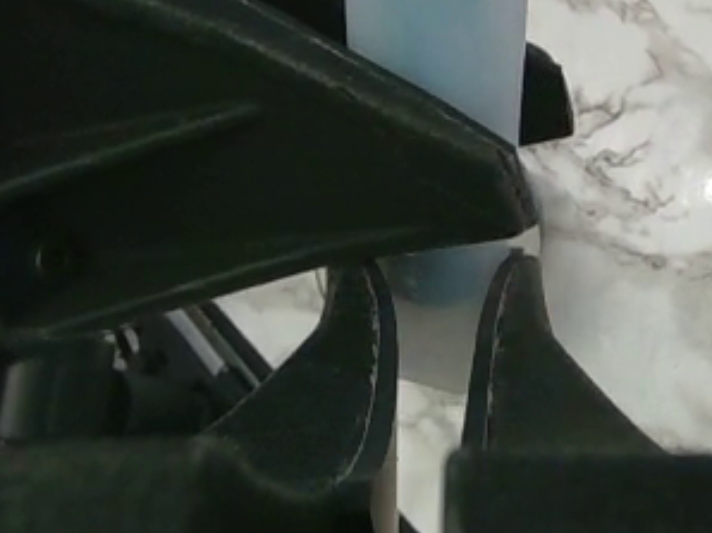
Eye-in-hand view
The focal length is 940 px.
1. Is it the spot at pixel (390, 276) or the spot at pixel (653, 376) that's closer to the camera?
the spot at pixel (390, 276)
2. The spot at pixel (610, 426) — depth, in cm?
8.0 centimetres
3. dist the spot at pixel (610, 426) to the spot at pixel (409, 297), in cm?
4.5 centimetres
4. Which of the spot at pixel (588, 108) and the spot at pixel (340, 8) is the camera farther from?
the spot at pixel (588, 108)
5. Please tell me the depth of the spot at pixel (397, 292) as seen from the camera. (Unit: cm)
13.9 centimetres
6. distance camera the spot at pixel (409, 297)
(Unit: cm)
12.2 centimetres
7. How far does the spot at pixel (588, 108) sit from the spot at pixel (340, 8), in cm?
35.3 centimetres
